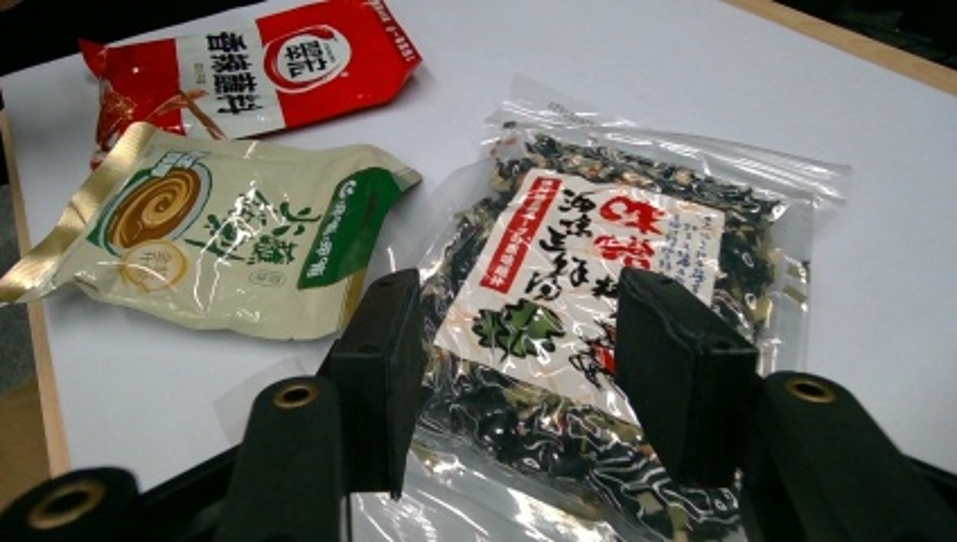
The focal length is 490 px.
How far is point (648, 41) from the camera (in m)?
0.36
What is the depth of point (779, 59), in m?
0.34
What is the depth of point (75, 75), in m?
0.36
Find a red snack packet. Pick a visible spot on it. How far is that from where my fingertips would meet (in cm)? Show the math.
Where the fingertips would meet: at (516, 300), depth ≈ 11.2 cm
Red snack packet: at (233, 84), depth ≈ 33.4 cm
Forward = object depth - fingertip depth = 33.4 - 11.2 = 22.2 cm
Right of the fingertips ≈ -17.6 cm
Down from the fingertips ≈ -13.4 cm
Straight-line distance = √(forward² + right² + down²) = √(22.2² + (-17.6)² + (-13.4)²) = 31.3 cm
